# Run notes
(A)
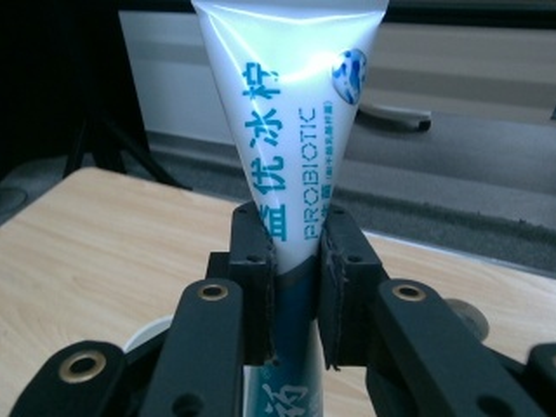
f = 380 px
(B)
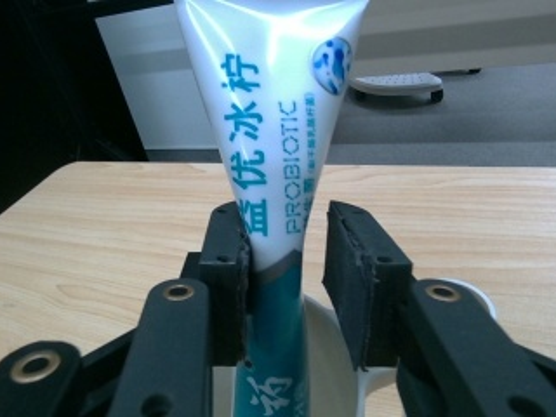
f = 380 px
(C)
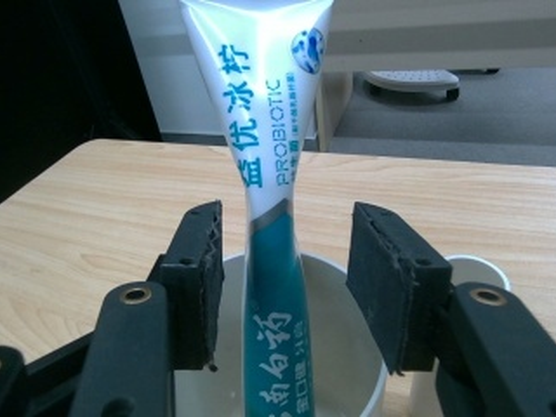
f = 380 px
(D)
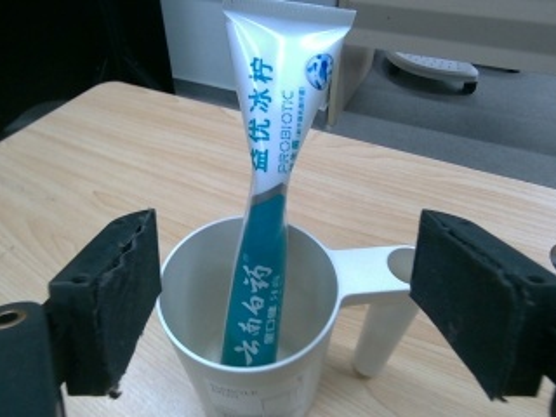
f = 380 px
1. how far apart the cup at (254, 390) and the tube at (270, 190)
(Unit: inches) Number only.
2.9
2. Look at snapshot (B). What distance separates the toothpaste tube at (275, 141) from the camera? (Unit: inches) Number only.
3.1
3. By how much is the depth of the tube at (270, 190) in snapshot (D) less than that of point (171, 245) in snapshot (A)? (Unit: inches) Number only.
12.0
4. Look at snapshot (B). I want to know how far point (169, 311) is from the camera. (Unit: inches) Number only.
2.5
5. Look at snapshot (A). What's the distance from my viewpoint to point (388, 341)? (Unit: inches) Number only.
2.6
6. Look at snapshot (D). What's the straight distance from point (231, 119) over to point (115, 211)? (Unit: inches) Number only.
6.8
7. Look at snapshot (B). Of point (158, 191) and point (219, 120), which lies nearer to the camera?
point (219, 120)
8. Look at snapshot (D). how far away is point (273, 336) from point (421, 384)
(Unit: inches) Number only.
4.3
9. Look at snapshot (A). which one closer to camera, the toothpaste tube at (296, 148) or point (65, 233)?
toothpaste tube at (296, 148)
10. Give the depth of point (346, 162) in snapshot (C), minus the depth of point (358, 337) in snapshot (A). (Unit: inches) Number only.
11.1
